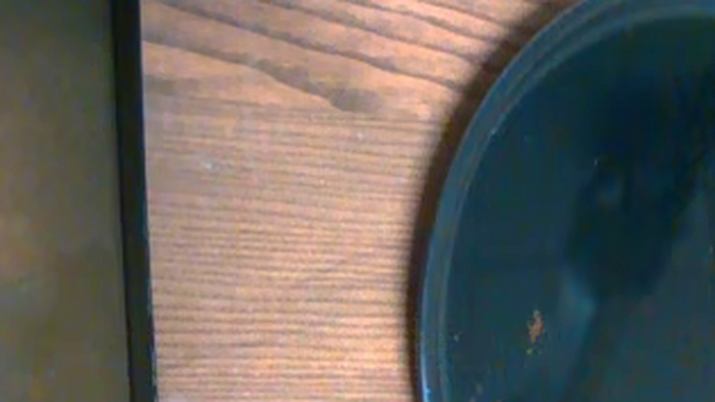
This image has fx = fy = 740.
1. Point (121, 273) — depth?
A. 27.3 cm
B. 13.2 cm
A
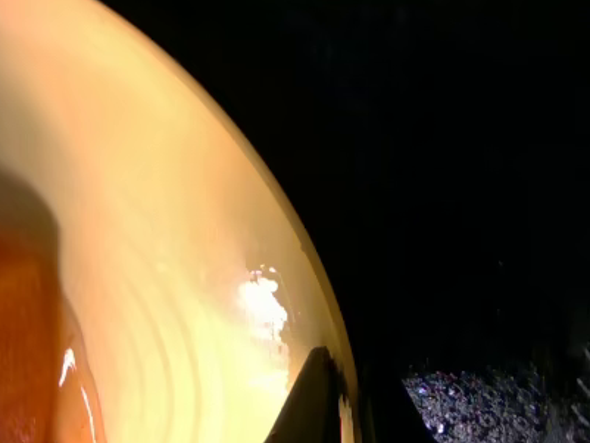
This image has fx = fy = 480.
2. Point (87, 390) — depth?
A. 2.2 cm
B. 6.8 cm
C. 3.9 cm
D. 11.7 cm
D
